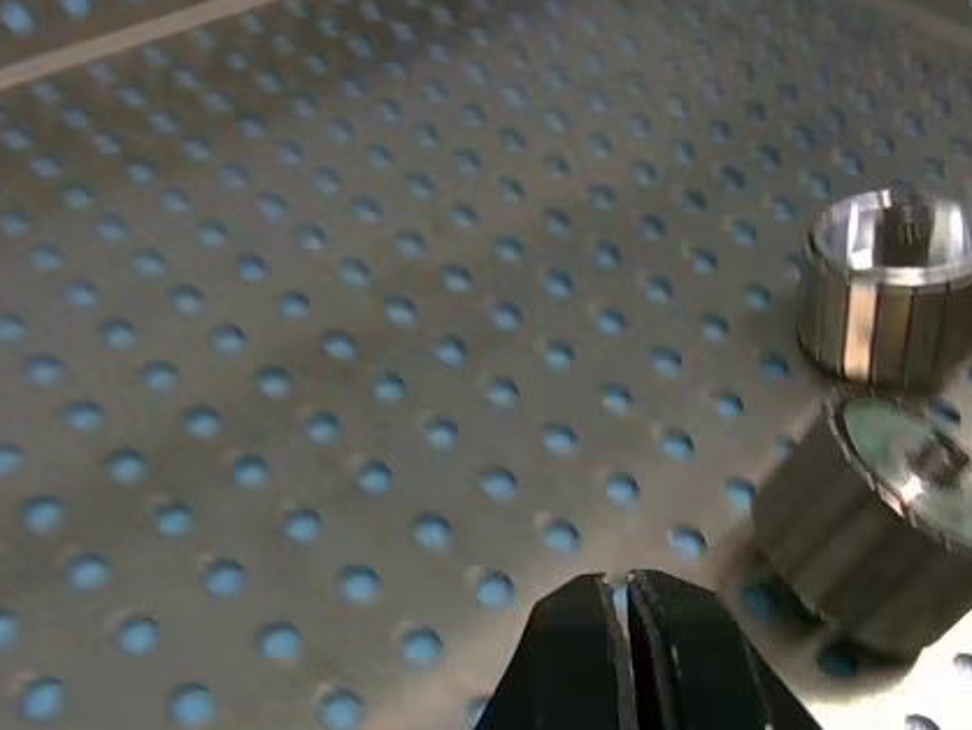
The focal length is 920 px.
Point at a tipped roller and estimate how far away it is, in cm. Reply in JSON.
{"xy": [896, 524], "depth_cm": 13.0}
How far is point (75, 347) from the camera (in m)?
0.174
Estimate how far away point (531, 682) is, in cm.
6.4
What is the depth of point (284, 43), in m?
0.252
